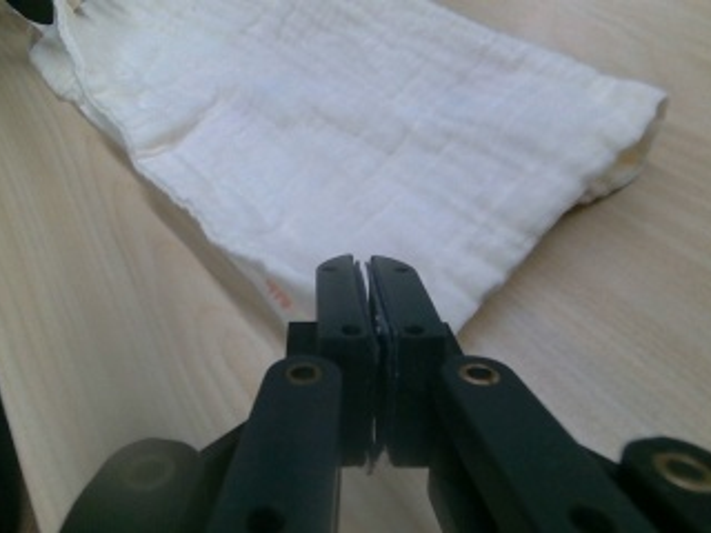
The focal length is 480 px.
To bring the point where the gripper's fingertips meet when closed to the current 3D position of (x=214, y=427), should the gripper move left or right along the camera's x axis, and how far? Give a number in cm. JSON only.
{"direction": "left", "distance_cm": 4.0}

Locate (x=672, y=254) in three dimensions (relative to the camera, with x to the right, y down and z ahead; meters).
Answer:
(0.088, -0.003, 0.141)

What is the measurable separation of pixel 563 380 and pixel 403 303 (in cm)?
6.4

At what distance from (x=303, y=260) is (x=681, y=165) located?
0.120 metres

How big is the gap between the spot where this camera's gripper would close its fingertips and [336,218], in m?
0.054

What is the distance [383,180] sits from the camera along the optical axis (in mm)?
167

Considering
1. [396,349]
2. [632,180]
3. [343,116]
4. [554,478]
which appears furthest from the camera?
[343,116]

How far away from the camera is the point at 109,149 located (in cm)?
20.7

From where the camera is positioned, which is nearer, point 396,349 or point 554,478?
point 554,478

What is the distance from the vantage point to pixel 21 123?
23.4 cm

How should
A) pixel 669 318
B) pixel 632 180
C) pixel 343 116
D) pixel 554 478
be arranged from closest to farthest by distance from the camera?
1. pixel 554 478
2. pixel 669 318
3. pixel 632 180
4. pixel 343 116

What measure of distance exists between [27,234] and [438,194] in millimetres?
166

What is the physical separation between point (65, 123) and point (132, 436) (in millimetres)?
167

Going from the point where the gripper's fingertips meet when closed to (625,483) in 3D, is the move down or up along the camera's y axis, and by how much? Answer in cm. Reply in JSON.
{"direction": "down", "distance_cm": 1.8}

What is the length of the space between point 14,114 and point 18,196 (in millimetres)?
67

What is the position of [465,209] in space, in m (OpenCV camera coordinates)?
(0.033, -0.017, 0.148)

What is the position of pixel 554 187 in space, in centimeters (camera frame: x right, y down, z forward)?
(5.6, -2.2, 14.2)

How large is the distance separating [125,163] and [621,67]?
197 millimetres

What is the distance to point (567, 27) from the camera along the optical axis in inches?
7.74

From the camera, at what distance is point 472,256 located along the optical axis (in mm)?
134

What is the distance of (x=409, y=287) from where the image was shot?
0.094 meters

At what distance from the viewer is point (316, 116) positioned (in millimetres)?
188

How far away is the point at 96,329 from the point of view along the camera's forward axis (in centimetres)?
15.9

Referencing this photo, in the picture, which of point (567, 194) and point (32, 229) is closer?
point (567, 194)

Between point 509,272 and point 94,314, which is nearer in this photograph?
point 509,272

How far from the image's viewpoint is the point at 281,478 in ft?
0.166

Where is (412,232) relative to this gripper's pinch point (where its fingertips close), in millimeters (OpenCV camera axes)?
(17, -17, 35)
